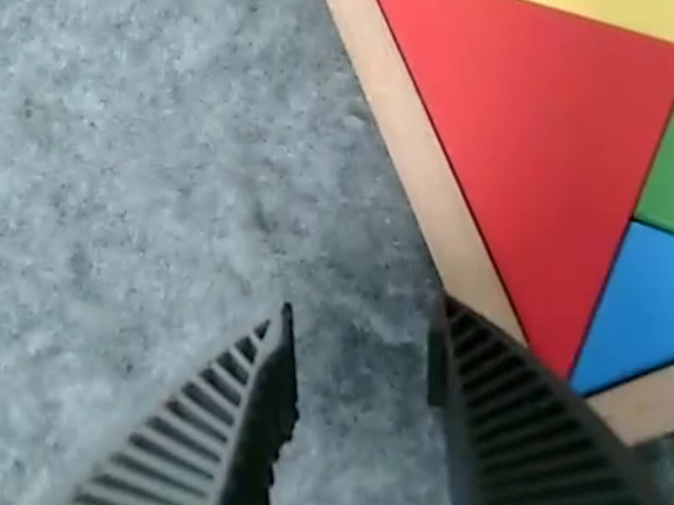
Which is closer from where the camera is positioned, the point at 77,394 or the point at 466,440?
the point at 466,440

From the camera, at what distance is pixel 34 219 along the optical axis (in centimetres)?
15.4

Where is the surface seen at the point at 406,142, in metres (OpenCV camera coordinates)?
(0.013, -0.020, 0.138)

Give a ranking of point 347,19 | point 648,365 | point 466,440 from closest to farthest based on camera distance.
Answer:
point 466,440
point 648,365
point 347,19

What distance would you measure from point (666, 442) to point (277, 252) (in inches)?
2.91

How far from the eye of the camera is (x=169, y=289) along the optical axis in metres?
0.145

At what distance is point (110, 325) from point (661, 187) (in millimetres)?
103

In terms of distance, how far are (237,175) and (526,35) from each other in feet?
0.197

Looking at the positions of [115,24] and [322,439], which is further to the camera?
[115,24]

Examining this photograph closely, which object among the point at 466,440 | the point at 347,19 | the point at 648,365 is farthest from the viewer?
the point at 347,19

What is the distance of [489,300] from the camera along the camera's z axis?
13.1 cm

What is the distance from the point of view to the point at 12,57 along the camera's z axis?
0.161 m

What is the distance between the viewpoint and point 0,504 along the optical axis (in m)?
0.147

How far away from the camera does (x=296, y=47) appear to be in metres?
0.147

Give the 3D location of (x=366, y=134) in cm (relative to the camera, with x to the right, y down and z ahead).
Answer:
(0.5, -2.2, 14.1)

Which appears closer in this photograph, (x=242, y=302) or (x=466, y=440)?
(x=466, y=440)

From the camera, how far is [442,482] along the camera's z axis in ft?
0.424

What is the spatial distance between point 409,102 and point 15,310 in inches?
3.43

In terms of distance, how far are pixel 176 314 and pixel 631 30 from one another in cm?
9.8

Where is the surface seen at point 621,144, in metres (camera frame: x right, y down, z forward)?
(0.049, -0.019, 0.128)

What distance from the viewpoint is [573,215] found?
0.129 m

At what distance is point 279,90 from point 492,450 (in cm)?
8.3

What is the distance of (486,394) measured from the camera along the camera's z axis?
101 mm
